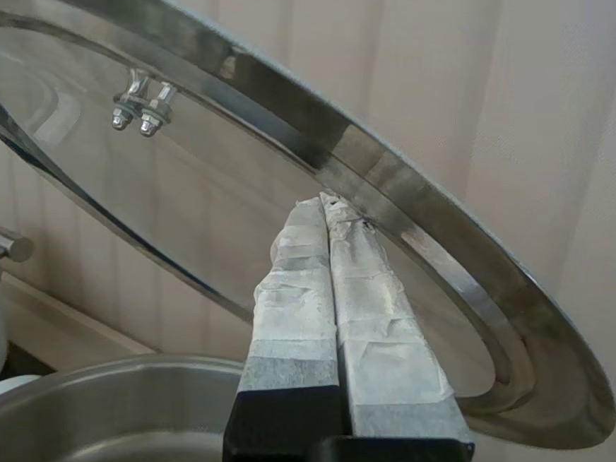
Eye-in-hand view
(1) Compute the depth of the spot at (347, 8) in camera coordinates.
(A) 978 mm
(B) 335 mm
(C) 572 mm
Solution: B
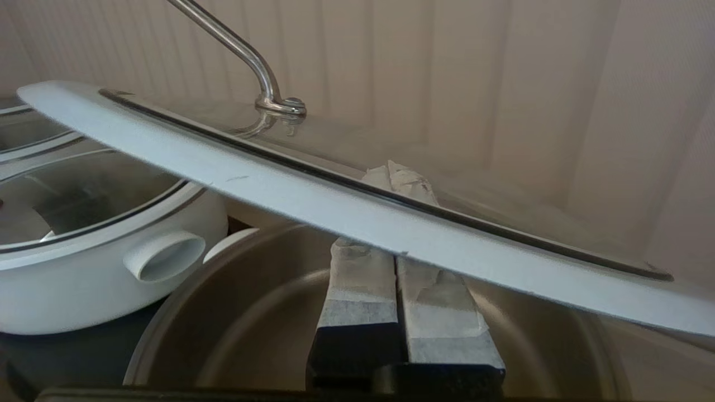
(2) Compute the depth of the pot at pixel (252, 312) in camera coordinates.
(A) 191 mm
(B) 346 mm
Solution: B
